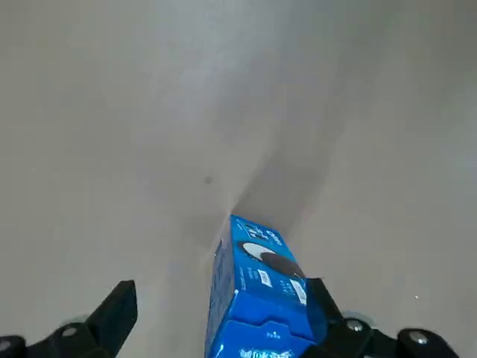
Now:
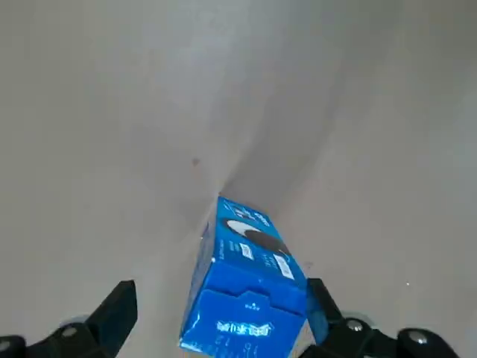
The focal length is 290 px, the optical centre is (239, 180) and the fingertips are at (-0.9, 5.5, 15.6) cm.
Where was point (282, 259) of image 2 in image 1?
[298, 284]
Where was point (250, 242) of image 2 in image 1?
[266, 266]
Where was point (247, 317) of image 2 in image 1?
[268, 345]
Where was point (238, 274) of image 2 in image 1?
[259, 304]
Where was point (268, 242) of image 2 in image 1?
[284, 265]
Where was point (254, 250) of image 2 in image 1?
[271, 275]
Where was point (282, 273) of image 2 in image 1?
[300, 300]
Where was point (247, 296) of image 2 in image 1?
[269, 325]
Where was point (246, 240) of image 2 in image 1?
[262, 265]
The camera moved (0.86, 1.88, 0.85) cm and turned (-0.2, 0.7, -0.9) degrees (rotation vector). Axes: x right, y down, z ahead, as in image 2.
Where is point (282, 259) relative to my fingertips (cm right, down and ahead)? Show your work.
Match in image 1: (298, 284)
Lens distortion: small
Corrected for the turn = (298, 284) rotated by (0.2, -0.7, 0.9) degrees = (293, 283)
Disparity in y = 283 - 259 = 24 px
Pixels from centre = 283 - 180 = 103 px
Depth = (focal length · move down - pixels from centre · move ahead) / disparity = (290 · 1.88 - 103 · 0.85) / 24 = (545.2 - 87.55) / 24 = 457.65 / 24 = 19.1 cm
Right of the camera = (x - centre x) · depth / focal length = (282 - 239) · 19.1 / 290 = 2.8 cm
Down from the camera = (y - centre y) · depth / focal length = (259 - 180) · 19.1 / 290 = 5.2 cm
Offset = (right, down, depth) - fingertips = (2.8, 5.2, 19.1) - (-0.9, 5.5, 15.6) = (3.7, -0.3, 3.5) cm
Between the fingers? no
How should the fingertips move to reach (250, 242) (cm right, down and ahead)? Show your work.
Match in image 1: (266, 266)
Lens distortion: small
Corrected for the turn = (266, 266) rotated by (0.2, -0.7, 0.9) degrees = (261, 265)
Disparity in y = 265 - 242 = 23 px
Pixels from centre = 265 - 180 = 85 px
Depth = (focal length · move down - pixels from centre · move ahead) / disparity = (290 · 1.88 - 85 · 0.85) / 23 = (545.2 - 72.25) / 23 = 472.95 / 23 = 20.6 cm
Right of the camera = (x - centre x) · depth / focal length = (250 - 239) · 20.6 / 290 = 0.8 cm
Down from the camera = (y - centre y) · depth / focal length = (242 - 180) · 20.6 / 290 = 4.4 cm
Offset = (right, down, depth) - fingertips = (0.8, 4.4, 20.6) - (-0.9, 5.5, 15.6) = (1.7, -1.1, 5.0) cm
Between the fingers? no
